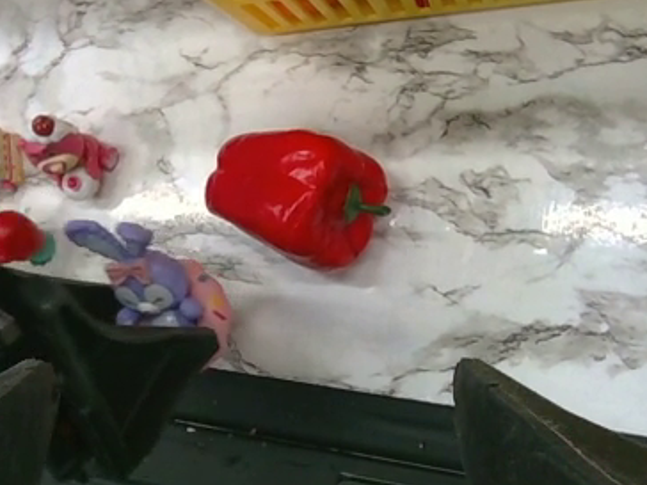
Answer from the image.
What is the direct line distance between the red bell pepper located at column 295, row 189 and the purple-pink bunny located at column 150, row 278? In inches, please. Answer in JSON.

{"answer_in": 3.3}

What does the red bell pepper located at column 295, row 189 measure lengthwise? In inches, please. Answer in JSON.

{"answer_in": 3.7}

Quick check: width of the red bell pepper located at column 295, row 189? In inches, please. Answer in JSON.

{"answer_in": 2.5}

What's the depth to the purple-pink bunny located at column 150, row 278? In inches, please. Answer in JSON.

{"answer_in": 13.1}

